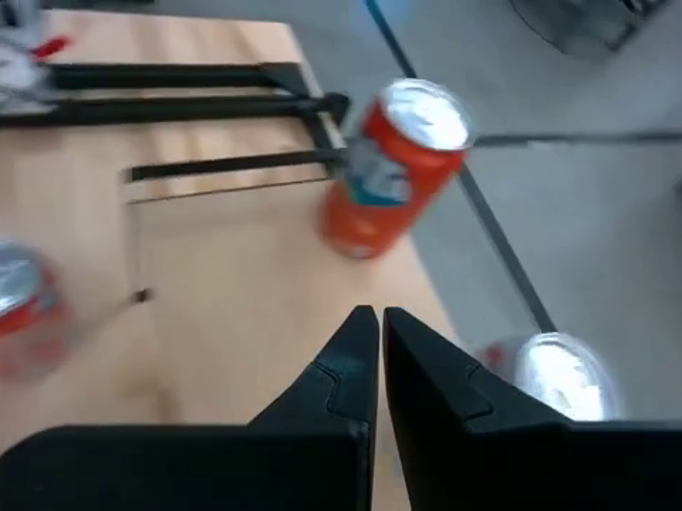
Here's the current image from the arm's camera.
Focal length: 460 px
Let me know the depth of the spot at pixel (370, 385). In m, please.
0.069 metres or so.
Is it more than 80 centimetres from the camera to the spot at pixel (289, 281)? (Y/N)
N
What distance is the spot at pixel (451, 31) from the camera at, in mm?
Its depth is about 2509 millimetres.
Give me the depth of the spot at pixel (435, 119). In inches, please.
Its depth is about 10.2 inches.
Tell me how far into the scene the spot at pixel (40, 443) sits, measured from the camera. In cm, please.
It's about 3.6 centimetres away.
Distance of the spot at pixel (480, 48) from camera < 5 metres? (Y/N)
Y
